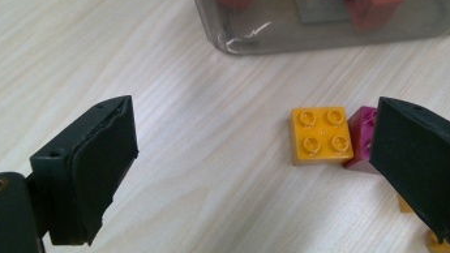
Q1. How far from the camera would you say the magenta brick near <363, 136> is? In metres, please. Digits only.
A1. 0.156

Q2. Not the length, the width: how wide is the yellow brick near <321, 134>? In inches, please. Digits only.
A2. 1.3

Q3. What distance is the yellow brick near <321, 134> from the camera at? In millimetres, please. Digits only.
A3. 166

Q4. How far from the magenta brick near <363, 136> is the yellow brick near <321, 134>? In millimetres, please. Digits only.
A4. 22

